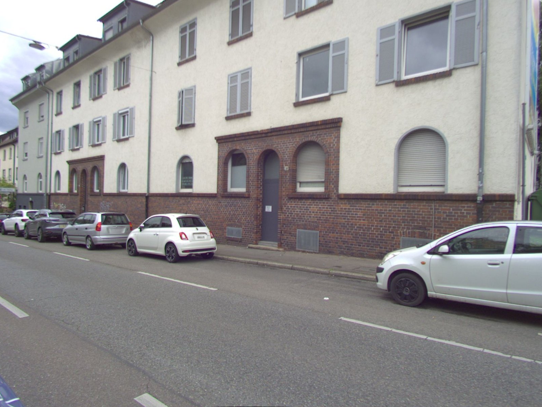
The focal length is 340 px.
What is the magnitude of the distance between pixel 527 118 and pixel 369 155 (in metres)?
3.78

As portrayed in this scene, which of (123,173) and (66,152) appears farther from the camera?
(66,152)

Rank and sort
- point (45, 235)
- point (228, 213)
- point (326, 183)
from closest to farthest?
1. point (326, 183)
2. point (228, 213)
3. point (45, 235)

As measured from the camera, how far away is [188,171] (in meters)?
16.2

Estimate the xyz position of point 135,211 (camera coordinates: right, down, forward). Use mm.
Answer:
(-7625, 429, 18590)

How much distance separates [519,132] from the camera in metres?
8.18

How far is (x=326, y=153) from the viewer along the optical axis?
37.3 ft

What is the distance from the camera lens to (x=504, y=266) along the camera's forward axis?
196 inches

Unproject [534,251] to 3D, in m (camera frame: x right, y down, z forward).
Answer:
(3.58, 0.64, 4.81)

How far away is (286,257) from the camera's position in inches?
424

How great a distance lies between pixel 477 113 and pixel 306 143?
5.00m

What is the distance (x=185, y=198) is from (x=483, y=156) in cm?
1176

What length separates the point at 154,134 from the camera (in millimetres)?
17541

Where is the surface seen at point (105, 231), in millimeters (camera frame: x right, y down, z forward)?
(-6542, 1081, 13055)

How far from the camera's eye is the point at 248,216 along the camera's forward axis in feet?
43.7

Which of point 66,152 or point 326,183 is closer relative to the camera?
point 326,183

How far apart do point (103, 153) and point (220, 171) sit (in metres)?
11.3

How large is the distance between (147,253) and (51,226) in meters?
8.28

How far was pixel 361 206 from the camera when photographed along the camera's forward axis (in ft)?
34.4

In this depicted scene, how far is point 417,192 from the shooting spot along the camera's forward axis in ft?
31.6

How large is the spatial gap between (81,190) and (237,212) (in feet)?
51.1

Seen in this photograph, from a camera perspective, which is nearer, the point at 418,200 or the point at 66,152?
the point at 418,200

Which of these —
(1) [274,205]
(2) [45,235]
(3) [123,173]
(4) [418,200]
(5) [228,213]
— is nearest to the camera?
(4) [418,200]
